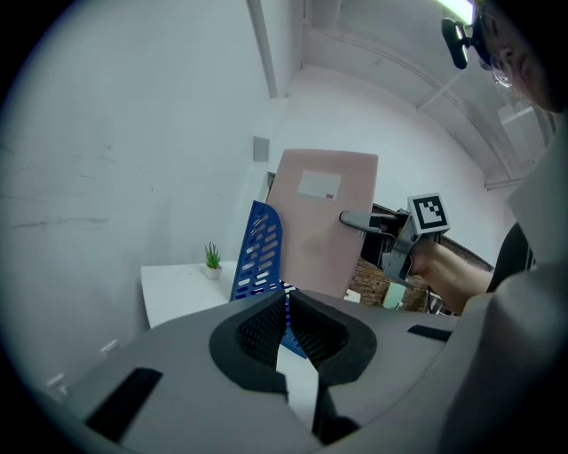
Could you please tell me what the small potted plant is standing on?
A white surface
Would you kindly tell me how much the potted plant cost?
I can't tell from the photo.
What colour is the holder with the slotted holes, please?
Blue
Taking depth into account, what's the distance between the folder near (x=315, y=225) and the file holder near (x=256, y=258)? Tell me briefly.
My estimate is 6.2 in.
